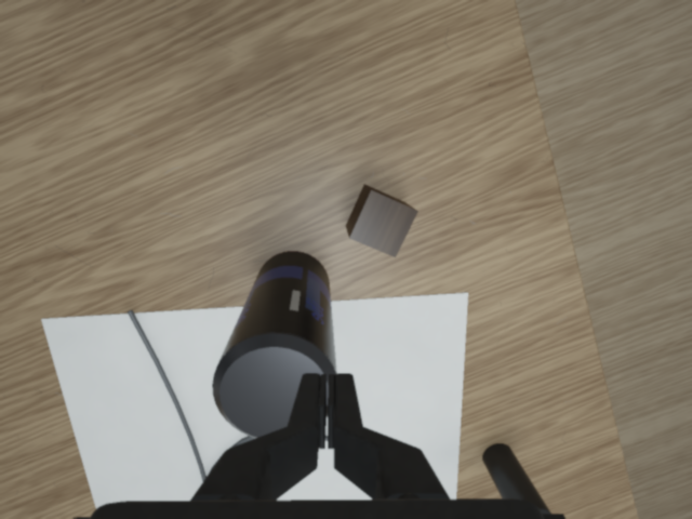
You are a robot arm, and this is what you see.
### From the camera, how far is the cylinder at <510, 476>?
31.5 cm

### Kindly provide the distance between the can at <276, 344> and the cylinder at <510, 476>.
26.6 cm

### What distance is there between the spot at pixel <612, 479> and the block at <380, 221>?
35.1 cm

